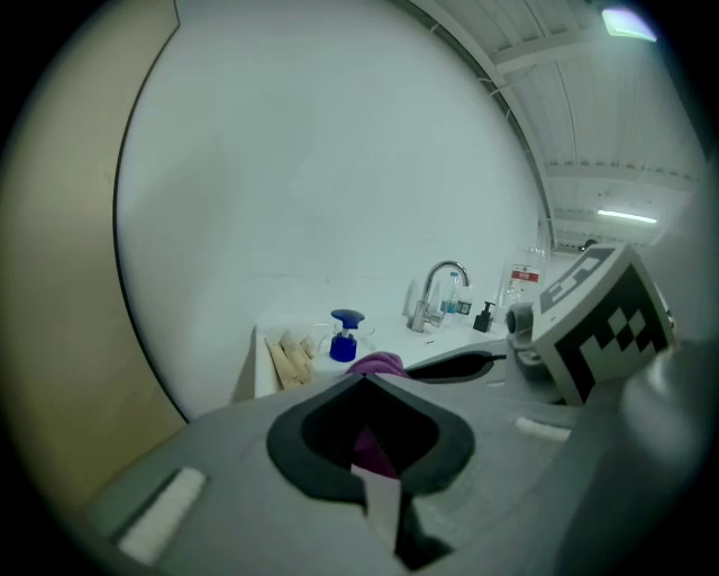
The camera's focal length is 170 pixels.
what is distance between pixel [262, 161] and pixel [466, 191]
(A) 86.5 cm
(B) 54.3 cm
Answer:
(A)
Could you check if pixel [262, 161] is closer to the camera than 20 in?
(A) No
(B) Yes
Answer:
(B)
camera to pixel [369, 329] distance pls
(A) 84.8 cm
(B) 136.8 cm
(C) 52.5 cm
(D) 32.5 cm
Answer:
(C)
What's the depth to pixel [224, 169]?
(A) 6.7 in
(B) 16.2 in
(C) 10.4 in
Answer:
(C)
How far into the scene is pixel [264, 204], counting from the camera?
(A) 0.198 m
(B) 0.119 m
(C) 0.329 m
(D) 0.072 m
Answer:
(C)
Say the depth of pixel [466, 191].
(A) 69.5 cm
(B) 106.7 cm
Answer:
(A)
